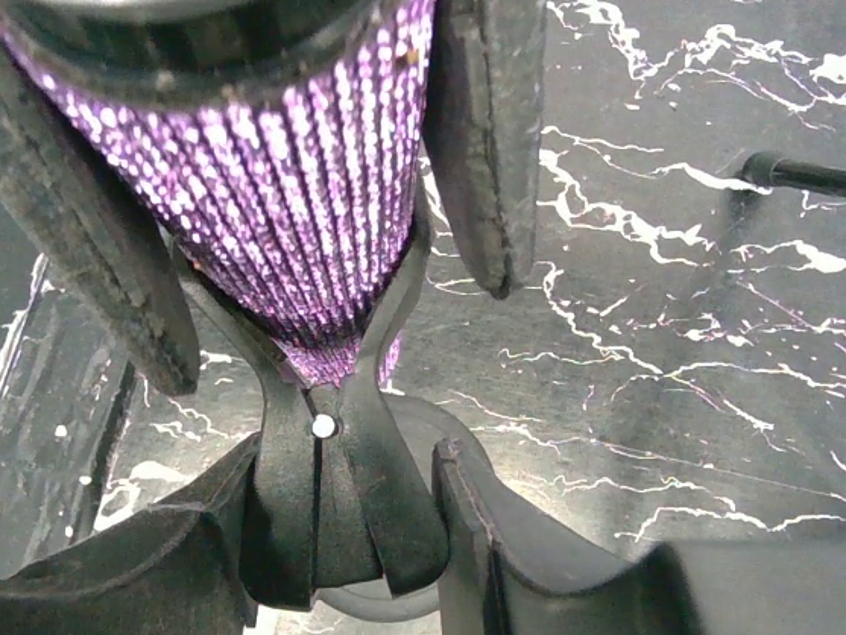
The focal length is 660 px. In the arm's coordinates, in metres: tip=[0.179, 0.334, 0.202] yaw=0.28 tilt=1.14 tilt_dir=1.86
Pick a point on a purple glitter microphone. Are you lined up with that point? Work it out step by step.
Purple glitter microphone: at (248, 107)
Spot straight below the gripper: (350, 449)
Error right in the picture ~ -0.002 m
Error up in the picture ~ 0.017 m
Picture right, in the arm's axes = (cos(yaw), sin(yaw)) = (cos(0.28), sin(0.28)) = (0.961, 0.276)
Picture up, in the arm's axes = (-sin(yaw), cos(yaw)) = (-0.276, 0.961)
Move = error right * picture right + error up * picture up = -0.002 * (0.961, 0.276) + 0.017 * (-0.276, 0.961) = (-0.007, 0.016) m
New position = tip + move = (0.179, 0.334) + (-0.007, 0.016) = (0.172, 0.350) m
Distance to move = sqrt((-0.007)**2 + 0.016**2) = 0.017 m
Lined up (within 0.02 m)? 0.017 < 0.02, so yes
